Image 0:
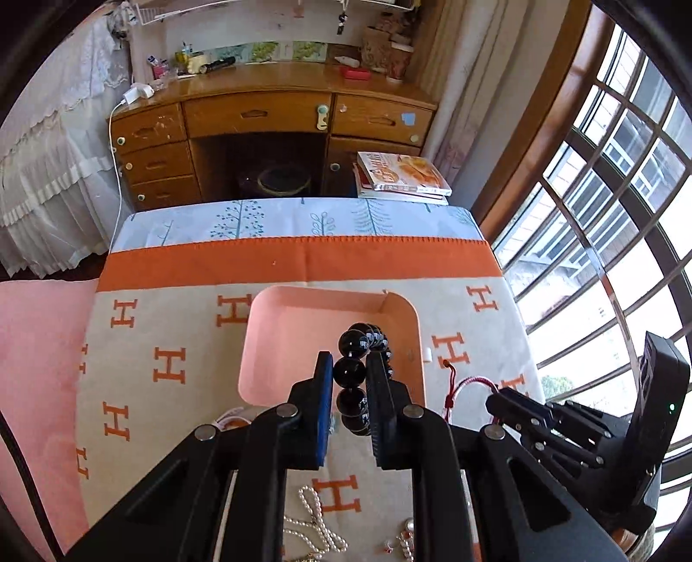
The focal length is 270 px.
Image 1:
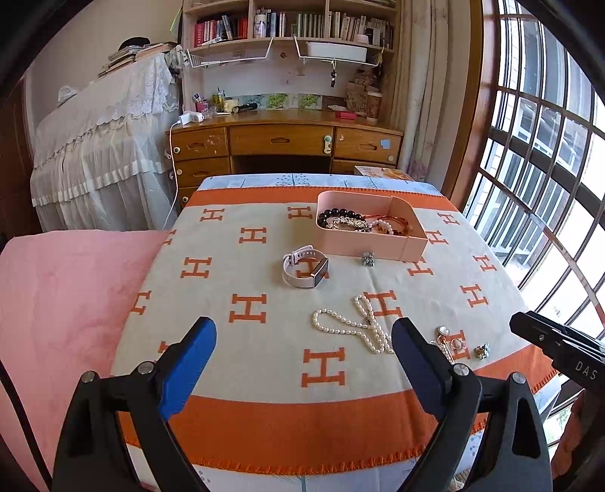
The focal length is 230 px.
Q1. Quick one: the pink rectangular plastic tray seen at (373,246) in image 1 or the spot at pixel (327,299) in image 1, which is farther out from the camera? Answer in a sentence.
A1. Of the spot at pixel (327,299) in image 1 and the pink rectangular plastic tray seen at (373,246) in image 1, the more distant from the viewpoint is the pink rectangular plastic tray seen at (373,246) in image 1.

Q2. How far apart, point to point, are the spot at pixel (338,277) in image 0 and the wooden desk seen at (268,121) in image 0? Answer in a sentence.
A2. Going straight from the spot at pixel (338,277) in image 0 to the wooden desk seen at (268,121) in image 0 covers 69 cm.

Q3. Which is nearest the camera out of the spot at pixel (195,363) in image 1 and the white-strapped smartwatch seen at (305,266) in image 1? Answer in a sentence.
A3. Between the spot at pixel (195,363) in image 1 and the white-strapped smartwatch seen at (305,266) in image 1, the one closer to the camera is the spot at pixel (195,363) in image 1.

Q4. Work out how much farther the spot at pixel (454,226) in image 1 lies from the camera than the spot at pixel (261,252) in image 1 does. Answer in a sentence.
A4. How much farther the spot at pixel (454,226) in image 1 is than the spot at pixel (261,252) in image 1 from the camera: 8 cm.

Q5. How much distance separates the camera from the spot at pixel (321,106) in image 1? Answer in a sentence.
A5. The estimated depth of the spot at pixel (321,106) in image 1 from the camera is 131 cm.

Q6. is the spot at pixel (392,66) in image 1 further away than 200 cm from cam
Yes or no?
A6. No.

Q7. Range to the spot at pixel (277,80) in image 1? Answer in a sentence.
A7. The spot at pixel (277,80) in image 1 is at a depth of 119 cm.

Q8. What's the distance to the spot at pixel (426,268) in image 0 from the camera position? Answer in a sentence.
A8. The spot at pixel (426,268) in image 0 is at a depth of 38 cm.

